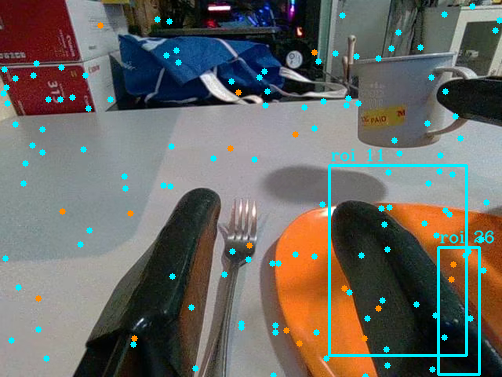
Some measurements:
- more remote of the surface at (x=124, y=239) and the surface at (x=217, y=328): surface at (x=124, y=239)
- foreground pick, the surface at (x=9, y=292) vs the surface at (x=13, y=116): surface at (x=9, y=292)
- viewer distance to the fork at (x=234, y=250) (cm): 26
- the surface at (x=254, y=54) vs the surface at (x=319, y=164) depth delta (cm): 37
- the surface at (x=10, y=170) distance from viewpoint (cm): 41
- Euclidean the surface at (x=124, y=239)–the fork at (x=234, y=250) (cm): 10
